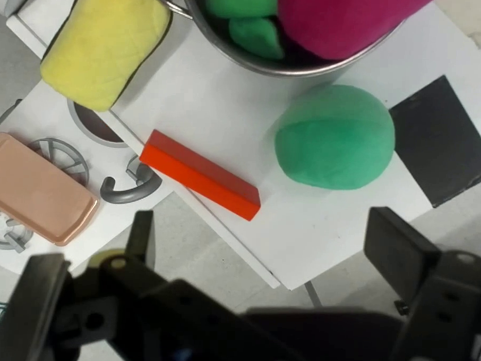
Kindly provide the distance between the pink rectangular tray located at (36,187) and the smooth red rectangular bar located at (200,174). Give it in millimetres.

Around 543mm.

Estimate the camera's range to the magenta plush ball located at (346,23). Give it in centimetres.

Roughly 17.4cm from the viewpoint.

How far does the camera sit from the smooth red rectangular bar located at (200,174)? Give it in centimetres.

Somewhere near 26.2cm.

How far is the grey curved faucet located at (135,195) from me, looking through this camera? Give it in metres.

Looks like 0.558m.

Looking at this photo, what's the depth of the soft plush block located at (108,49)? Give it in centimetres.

It's about 21.1cm away.

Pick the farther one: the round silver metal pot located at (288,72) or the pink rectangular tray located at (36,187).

The pink rectangular tray is the farther one.

